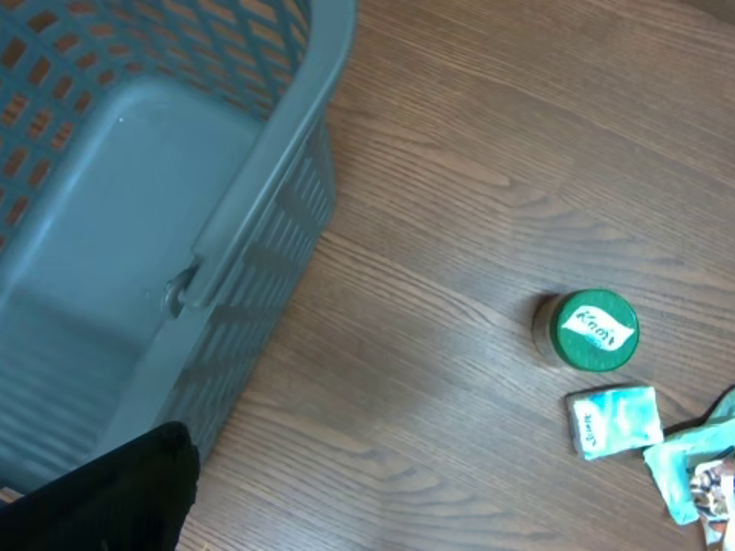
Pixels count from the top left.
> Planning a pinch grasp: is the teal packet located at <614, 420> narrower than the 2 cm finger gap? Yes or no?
no
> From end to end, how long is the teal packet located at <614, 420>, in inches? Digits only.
3.0
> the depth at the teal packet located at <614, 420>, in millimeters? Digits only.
435
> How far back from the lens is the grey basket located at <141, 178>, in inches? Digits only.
17.5
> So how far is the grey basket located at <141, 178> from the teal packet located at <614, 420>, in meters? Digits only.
0.474
